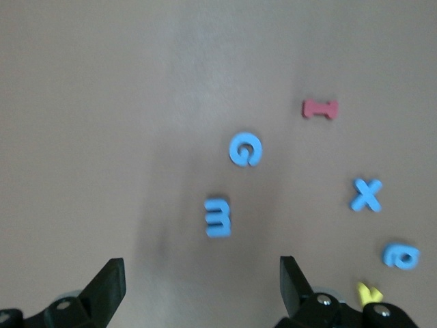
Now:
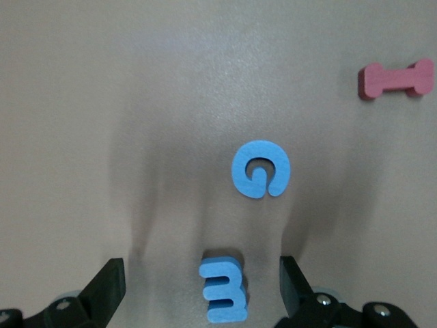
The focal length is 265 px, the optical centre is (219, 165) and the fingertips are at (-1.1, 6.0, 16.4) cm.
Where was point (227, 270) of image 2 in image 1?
[221, 205]
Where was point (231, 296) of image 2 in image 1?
[223, 221]
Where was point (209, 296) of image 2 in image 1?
[209, 220]
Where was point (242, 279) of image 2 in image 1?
[230, 212]
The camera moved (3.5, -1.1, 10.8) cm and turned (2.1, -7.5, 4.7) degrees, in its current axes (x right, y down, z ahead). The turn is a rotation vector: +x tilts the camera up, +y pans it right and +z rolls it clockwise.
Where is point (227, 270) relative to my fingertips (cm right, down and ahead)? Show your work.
Match in image 1: (221, 205)
Lens distortion: small
Corrected for the turn = (221, 205) rotated by (-2.1, 7.5, -4.7) degrees = (260, 214)
Disparity in y = 214 - 270 = -56 px
Pixels from centre = 214 - 165 = 49 px
Depth = (focal length * move down - pixels from centre * move ahead) / disparity = (265 * (-1.1) - 49 * 10.8) / (-56) = (-291.5 - 529.2) / (-56) = -820.7 / (-56) = 14.7 cm
Right of the camera = (x - centre x) * depth / focal length = (227 - 219) * 14.7 / 265 = 0.4 cm
Down from the camera = (y - centre y) * depth / focal length = (270 - 165) * 14.7 / 265 = 5.8 cm
Offset = (right, down, depth) - fingertips = (0.4, 5.8, 14.7) - (-1.1, 6.0, 16.4) = (1.5, -0.2, -1.7) cm
Is that point where the fingertips would close? yes
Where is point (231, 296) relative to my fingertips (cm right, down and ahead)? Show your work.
Match in image 1: (223, 221)
Lens distortion: small
Corrected for the turn = (223, 221) rotated by (-2.1, 7.5, -4.7) degrees = (263, 230)
Disparity in y = 230 - 296 = -66 px
Pixels from centre = 230 - 165 = 65 px
Depth = (focal length * move down - pixels from centre * move ahead) / disparity = (265 * (-1.1) - 65 * 10.8) / (-66) = (-291.5 - 702) / (-66) = -993.5 / (-66) = 15.1 cm
Right of the camera = (x - centre x) * depth / focal length = (231 - 219) * 15.1 / 265 = 0.7 cm
Down from the camera = (y - centre y) * depth / focal length = (296 - 165) * 15.1 / 265 = 7.5 cm
Offset = (right, down, depth) - fingertips = (0.7, 7.5, 15.1) - (-1.1, 6.0, 16.4) = (1.8, 1.5, -1.3) cm
Is that point where the fingertips would close? maybe
